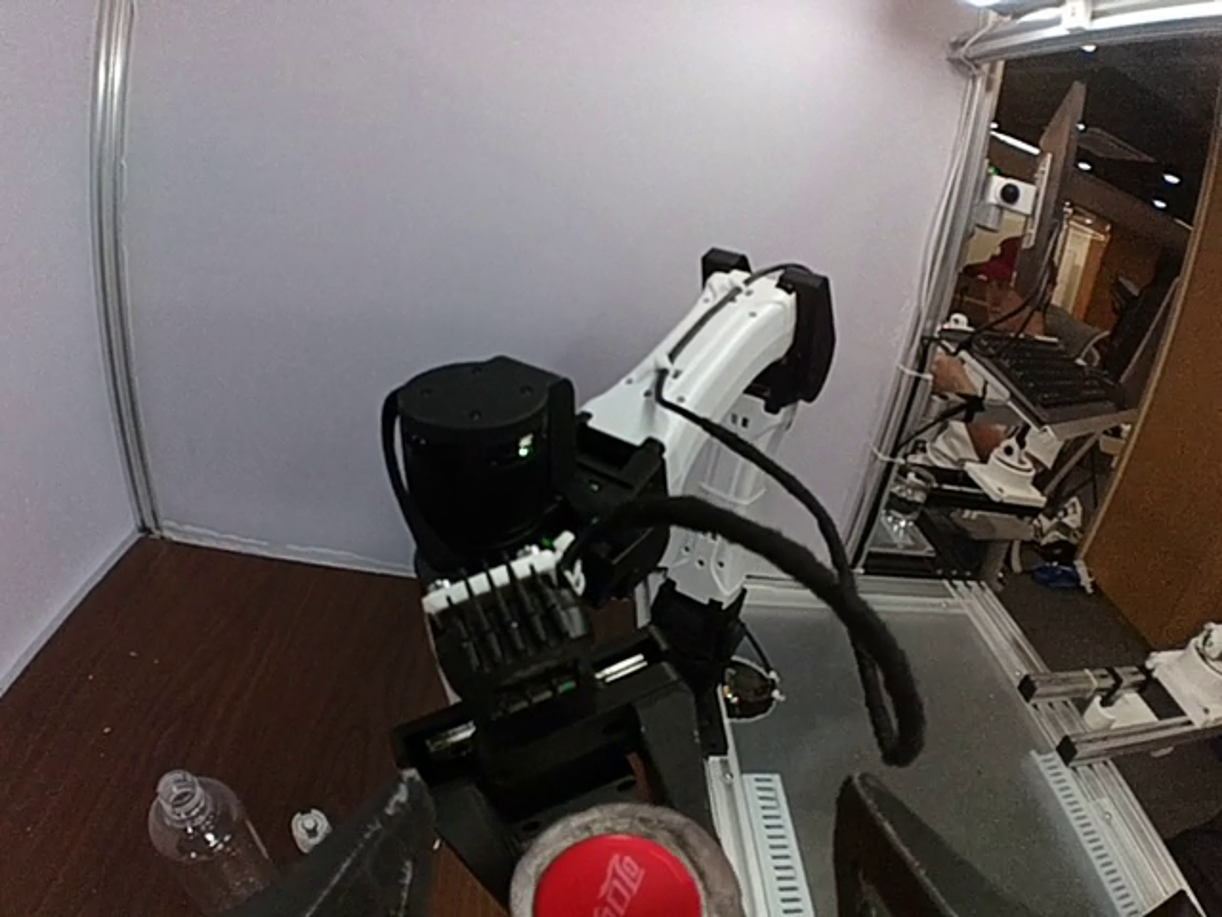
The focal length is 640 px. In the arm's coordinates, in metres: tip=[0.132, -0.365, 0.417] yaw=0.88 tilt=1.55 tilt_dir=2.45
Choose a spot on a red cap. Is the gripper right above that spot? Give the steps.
Red cap: pixel (613, 874)
Where the gripper would land: (627, 842)
Offset right in the image ≈ -0.002 m
Offset up in the image ≈ -0.005 m
Image right, in the arm's axes = (cos(yaw), sin(yaw)) = (cos(0.88), sin(0.88)) = (0.637, 0.771)
Image up, in the arm's axes = (-sin(yaw), cos(yaw)) = (-0.771, 0.637)
Move = offset right · image right + offset up · image up = -0.002 · (0.637, 0.771) + (-0.005) · (-0.771, 0.637) = (0.003, -0.005) m
Goal = tip + move = (0.132, -0.365) + (0.003, -0.005) = (0.135, -0.370) m
Length of the move = √(0.003² + (-0.005)²) = 0.006 m
Lined up (within 0.02 m)? 0.006 < 0.02, so yes
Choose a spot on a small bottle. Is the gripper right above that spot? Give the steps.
Small bottle: pixel (201, 830)
Where the gripper would land: (627, 842)
Offset right in the image ≈ -0.228 m
Offset up in the image ≈ 0.101 m
Image right, in the arm's axes = (cos(yaw), sin(yaw)) = (cos(0.88), sin(0.88)) = (0.637, 0.771)
Image up, in the arm's axes = (-sin(yaw), cos(yaw)) = (-0.771, 0.637)
Move = offset right · image right + offset up · image up = -0.228 · (0.637, 0.771) + 0.101 · (-0.771, 0.637) = (-0.223, -0.111) m
Goal = tip + move = (0.132, -0.365) + (-0.223, -0.111) = (-0.091, -0.476) m
Length of the move = √((-0.223)² + (-0.111)²) = 0.249 m
Lined up (within 0.02 m)? 0.249 ≥ 0.02, so no
